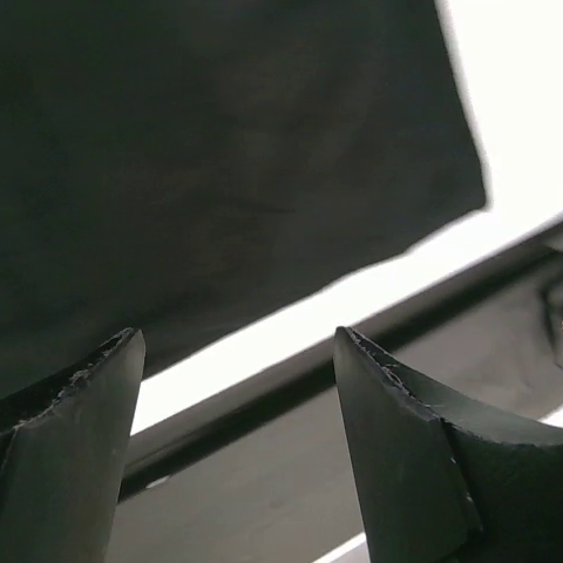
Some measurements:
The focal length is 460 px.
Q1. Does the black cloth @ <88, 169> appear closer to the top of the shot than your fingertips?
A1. yes

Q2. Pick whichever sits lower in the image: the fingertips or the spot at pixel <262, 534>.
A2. the spot at pixel <262, 534>

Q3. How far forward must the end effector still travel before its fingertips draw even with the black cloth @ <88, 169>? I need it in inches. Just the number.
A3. 3.5

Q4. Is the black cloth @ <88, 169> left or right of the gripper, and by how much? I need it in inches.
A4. left: 2.5

